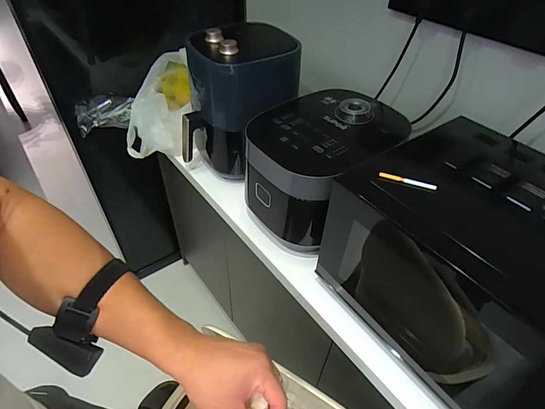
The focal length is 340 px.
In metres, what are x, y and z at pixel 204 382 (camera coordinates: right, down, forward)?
(-0.066, 0.173, 0.324)

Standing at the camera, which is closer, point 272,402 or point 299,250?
point 272,402

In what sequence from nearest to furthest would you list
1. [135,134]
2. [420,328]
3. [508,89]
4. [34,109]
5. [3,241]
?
[3,241], [420,328], [508,89], [135,134], [34,109]

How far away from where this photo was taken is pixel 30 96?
217.1 cm

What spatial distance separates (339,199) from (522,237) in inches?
13.11

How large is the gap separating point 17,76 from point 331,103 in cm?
241.2

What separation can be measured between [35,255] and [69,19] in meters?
1.454

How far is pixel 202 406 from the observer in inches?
12.56

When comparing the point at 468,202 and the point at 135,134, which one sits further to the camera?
the point at 135,134

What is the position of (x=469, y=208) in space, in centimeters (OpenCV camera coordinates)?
(34.4, 0.7, 60.6)

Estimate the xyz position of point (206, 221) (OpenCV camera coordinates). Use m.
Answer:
(-0.205, 0.052, 1.051)

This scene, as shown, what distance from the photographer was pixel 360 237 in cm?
51.8

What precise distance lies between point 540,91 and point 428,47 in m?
0.214

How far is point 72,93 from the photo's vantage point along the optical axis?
140.6 cm

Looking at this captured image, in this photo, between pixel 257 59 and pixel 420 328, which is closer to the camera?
pixel 420 328

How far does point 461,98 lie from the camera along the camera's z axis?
0.702 meters

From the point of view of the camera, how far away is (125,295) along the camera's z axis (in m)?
0.347

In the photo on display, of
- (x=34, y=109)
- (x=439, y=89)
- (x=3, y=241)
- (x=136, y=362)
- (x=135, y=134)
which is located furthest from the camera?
(x=34, y=109)

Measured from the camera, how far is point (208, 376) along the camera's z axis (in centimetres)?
32.5

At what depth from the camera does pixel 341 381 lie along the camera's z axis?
746mm

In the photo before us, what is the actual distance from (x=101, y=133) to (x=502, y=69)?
1.663 metres

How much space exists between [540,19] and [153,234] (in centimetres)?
157.3

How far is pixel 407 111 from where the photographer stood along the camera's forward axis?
779 mm
